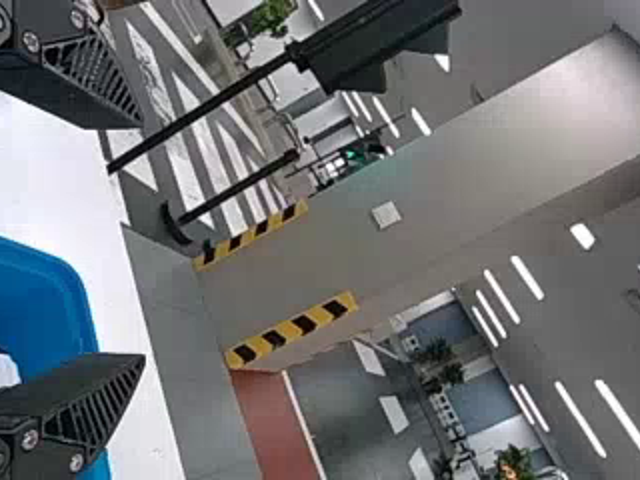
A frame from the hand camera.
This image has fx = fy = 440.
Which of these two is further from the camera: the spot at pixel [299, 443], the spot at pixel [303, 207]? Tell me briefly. The spot at pixel [299, 443].
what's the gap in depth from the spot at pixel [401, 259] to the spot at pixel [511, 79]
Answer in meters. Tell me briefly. By about 1.48 m.
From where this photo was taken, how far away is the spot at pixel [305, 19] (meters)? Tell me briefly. About 9.72 m.
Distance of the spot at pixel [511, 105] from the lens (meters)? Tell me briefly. Looks like 2.41 m.
